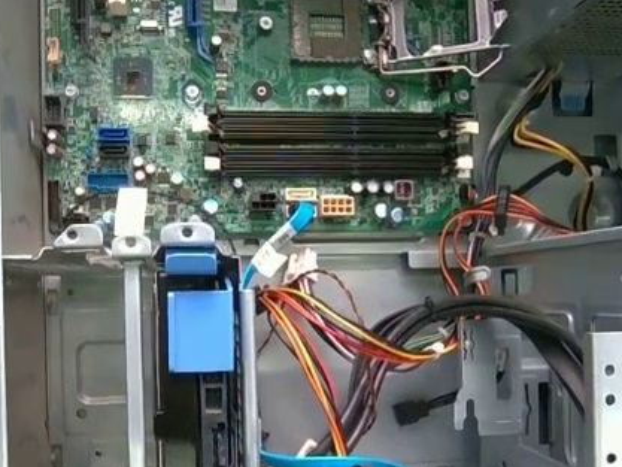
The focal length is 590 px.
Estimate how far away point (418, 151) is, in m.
0.33
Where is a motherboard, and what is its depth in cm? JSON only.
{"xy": [214, 81], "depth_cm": 32.9}
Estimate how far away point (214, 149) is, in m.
0.31
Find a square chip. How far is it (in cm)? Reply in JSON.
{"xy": [327, 18], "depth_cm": 33.4}
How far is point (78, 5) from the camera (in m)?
0.31
